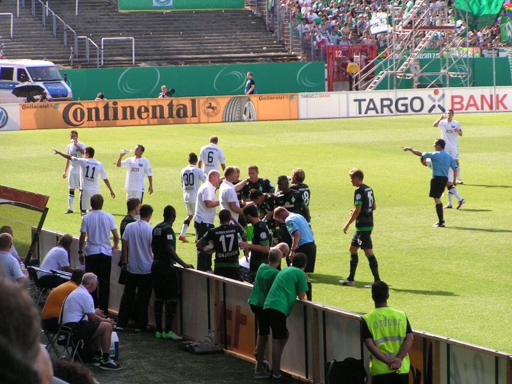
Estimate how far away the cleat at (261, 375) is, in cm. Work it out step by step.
Endpoints: (254, 375), (270, 375)
Real size ≈ 20.0 cm
Size in pixels = 270 - 254 = 16 px
Focal length ≈ 2770 px
Distance = focal length * real size / size in pixels = 2770 * 20.0 / 16 = 3462.5 cm
